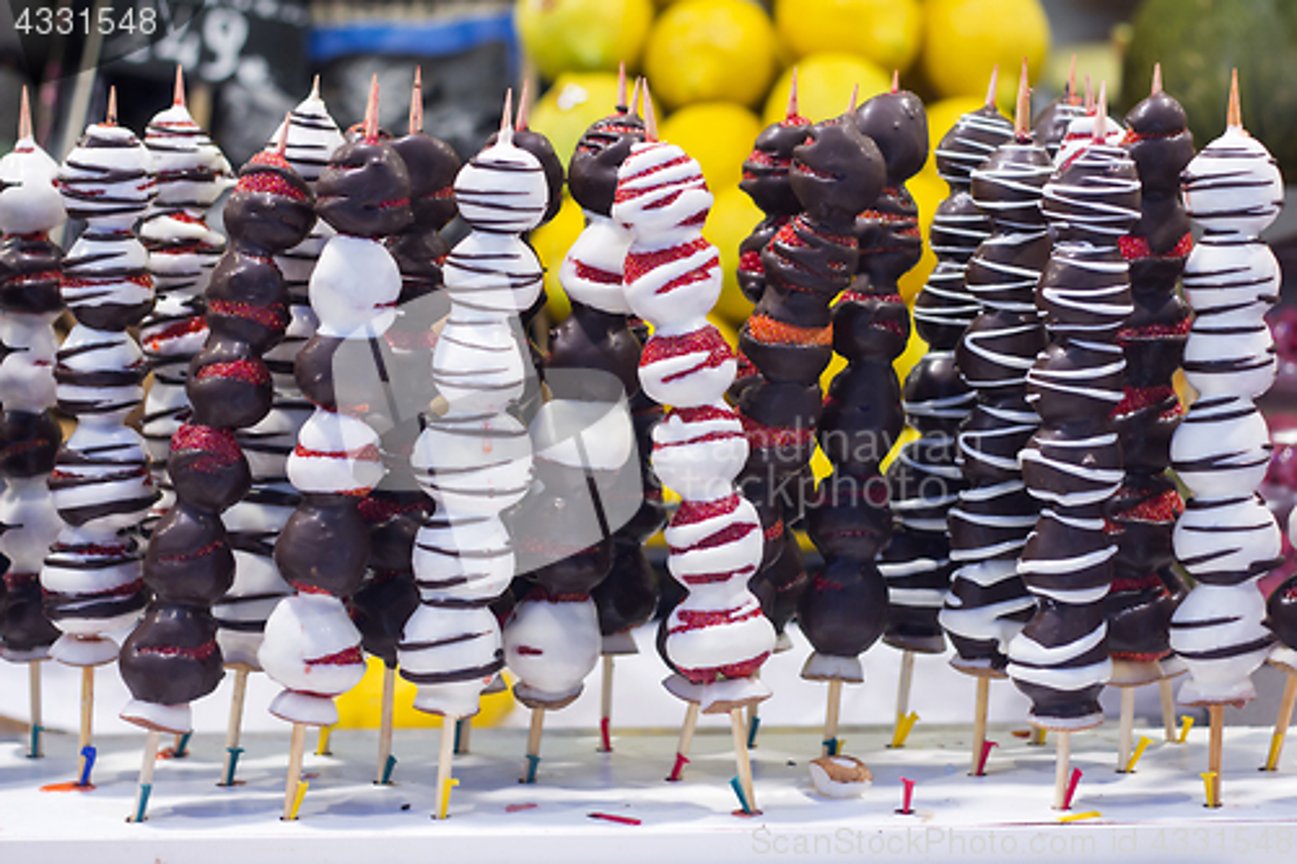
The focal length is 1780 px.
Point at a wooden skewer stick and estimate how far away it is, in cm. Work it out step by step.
Pixel: (387, 725)
Edge pixels: (382, 784), (390, 668)
Apparent size = sqrt((390 - 382)^2 + (784 - 668)^2) = 116 px
Actual size: about 4.2 cm
Distance from the camera = focal length * actual size / apparent size = 1780 * 4.2 / 116 = 64.4 cm
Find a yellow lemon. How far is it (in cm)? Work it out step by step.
Pixel: (405, 712)
Edge pixels: (338, 699), (512, 709)
Apparent size = sqrt((512 - 338)^2 + (709 - 699)^2) = 174 px
Actual size: about 7.5 cm
Distance from the camera = focal length * actual size / apparent size = 1780 * 7.5 / 174 = 76.7 cm
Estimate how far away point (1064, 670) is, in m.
0.59
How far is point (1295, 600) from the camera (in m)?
0.60
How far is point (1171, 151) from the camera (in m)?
0.61
